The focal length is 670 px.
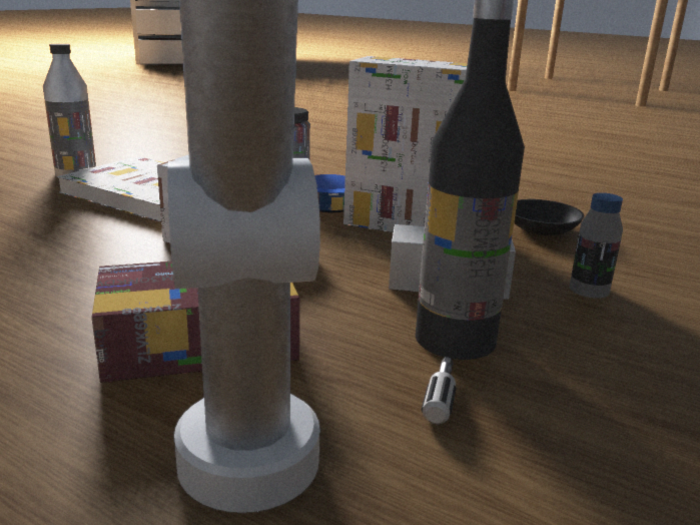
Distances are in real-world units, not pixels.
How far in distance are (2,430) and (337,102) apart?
1.430 metres

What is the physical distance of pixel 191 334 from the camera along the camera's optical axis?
0.544m

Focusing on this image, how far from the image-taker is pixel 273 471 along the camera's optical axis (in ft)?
1.330

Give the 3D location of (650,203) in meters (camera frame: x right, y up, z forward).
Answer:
(0.468, 0.091, 1.045)

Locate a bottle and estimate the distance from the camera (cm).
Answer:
(472, 198), 53.6 cm

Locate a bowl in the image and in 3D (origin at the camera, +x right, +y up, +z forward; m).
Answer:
(546, 214), at (0.277, 0.067, 0.945)

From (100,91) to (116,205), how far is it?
3.376ft

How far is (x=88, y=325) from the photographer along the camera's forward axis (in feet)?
2.052

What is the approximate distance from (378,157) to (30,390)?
1.632 feet

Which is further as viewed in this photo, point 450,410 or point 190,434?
point 450,410

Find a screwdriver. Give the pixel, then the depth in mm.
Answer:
[440,394], 507 mm

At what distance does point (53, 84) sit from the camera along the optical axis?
99.9 centimetres

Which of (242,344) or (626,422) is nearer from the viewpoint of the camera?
(242,344)

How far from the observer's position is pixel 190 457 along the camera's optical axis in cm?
41.2

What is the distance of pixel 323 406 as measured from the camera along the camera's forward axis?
522 mm

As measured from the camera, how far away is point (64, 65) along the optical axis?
1.002 meters

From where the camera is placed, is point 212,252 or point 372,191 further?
point 372,191

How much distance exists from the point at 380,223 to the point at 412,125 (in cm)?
13.8

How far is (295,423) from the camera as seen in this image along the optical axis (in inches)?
17.49

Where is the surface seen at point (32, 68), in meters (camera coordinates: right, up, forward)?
(-1.047, 0.639, 2.177)
